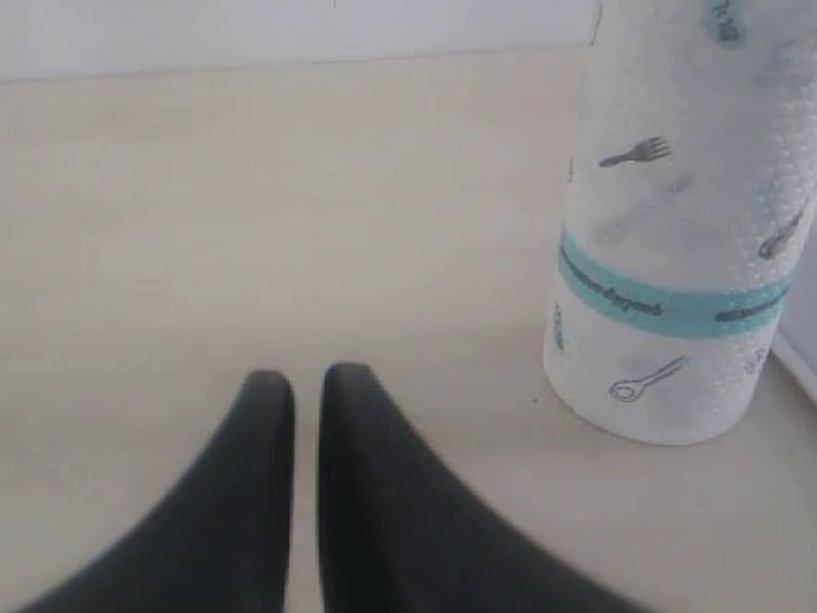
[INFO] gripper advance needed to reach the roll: 173 mm.
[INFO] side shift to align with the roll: Right by 120 mm.
